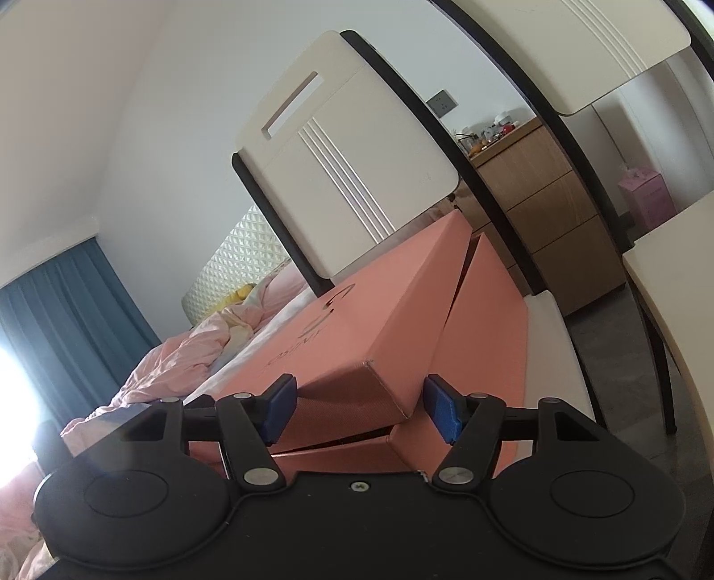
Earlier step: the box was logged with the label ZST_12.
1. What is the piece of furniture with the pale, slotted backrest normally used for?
Sitting on
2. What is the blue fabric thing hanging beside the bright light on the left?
A curtain
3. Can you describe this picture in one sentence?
A tilted view of a bedroom shows a black gripper with blue-tipped fingers in front of a pink box resting on a cream and black chair, with an unmade bed, blue curtains and a wooden cabinet behind.
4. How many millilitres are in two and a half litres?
There are 2,500 millilitres in two and a half litres.
5. Distance of the white chair seat at column 546, row 321 relative to point column 292, row 283? Roughly is fine. Tell me briefly.
approx 928 mm
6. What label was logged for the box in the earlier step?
ZST_12
